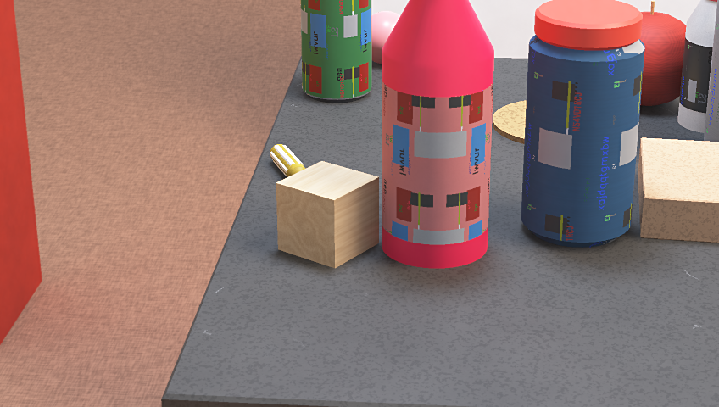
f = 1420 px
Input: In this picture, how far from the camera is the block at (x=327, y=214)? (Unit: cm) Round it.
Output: 80 centimetres
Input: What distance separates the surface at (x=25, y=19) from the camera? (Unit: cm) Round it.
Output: 414 centimetres
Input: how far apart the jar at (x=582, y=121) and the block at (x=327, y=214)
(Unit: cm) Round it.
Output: 15 centimetres
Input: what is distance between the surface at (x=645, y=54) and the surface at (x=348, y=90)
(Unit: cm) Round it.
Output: 22 centimetres
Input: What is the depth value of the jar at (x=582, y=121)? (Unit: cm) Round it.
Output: 80 centimetres
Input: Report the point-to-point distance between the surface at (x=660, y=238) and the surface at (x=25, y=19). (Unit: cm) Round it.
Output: 354 centimetres
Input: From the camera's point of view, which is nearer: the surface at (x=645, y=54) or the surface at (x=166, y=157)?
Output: The surface at (x=645, y=54)
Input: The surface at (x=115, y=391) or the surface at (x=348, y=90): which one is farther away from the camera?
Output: The surface at (x=115, y=391)
